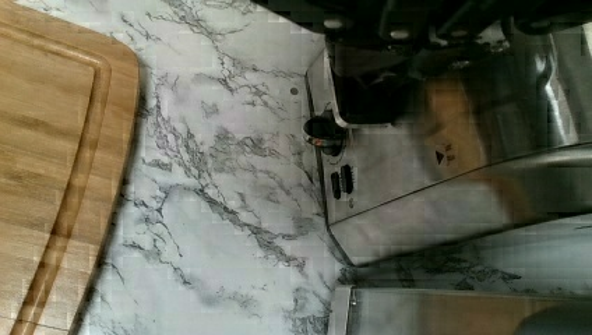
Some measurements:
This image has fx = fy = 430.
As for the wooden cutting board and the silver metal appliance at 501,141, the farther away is the wooden cutting board.
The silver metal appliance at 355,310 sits 0.223 metres from the camera.
